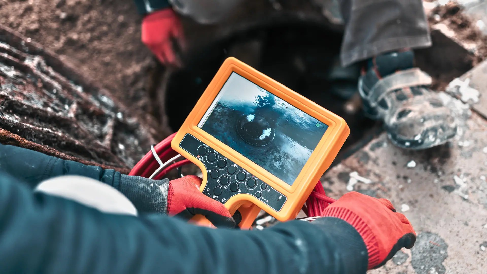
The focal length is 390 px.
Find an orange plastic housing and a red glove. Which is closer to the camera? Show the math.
Orange plastic housing: at (264, 175), depth: about 59.7 cm
Red glove: at (375, 224), depth: about 52.8 cm
Compare the depths: 52.8 < 59.7
Answer: red glove
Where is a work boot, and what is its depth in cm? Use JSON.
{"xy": [405, 101], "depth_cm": 74.4}
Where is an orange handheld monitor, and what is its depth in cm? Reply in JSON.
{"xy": [258, 142], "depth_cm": 61.6}
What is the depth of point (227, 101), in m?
0.638
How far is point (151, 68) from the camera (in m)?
1.081
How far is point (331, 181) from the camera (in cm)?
78.3
